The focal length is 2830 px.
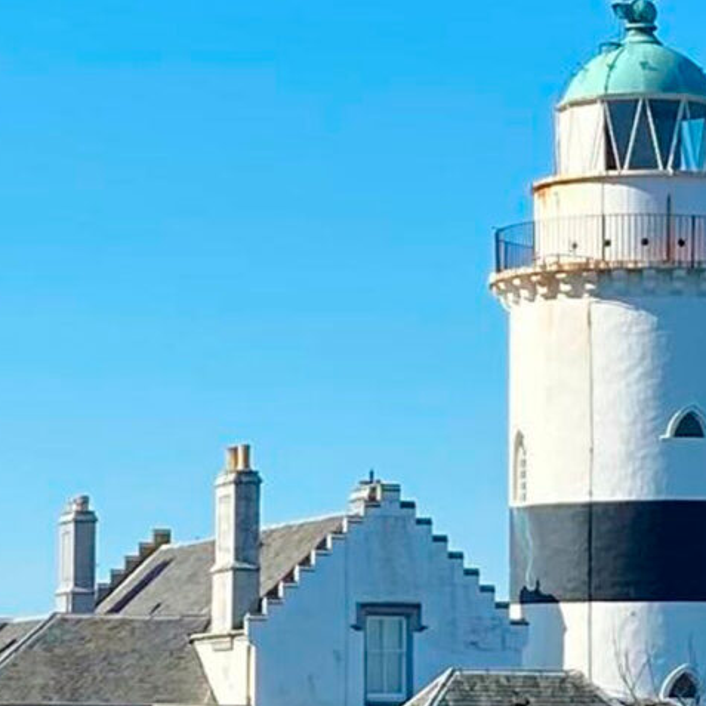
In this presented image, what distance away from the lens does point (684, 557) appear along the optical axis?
47.8 metres

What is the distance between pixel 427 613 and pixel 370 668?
137 cm

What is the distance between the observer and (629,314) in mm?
48890

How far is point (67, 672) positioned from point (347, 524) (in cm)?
571

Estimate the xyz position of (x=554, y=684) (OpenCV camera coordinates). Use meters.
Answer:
(3.21, 5.28, 45.05)

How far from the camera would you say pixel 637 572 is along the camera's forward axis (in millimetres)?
47705

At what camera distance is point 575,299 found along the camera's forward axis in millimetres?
49437

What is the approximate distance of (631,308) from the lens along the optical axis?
4892 cm

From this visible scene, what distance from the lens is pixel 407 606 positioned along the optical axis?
1956 inches

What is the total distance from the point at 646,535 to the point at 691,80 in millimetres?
8219

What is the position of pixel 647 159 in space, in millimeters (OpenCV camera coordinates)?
(5177, -3408, 49796)

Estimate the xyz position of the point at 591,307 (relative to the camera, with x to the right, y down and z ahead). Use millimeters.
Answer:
(4141, -798, 49213)

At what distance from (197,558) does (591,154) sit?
13.1 metres

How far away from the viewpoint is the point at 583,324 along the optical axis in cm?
4918

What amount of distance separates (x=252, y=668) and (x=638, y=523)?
709cm

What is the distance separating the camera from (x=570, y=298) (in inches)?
1948

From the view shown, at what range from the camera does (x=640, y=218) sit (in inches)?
1946

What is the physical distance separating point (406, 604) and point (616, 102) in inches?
376
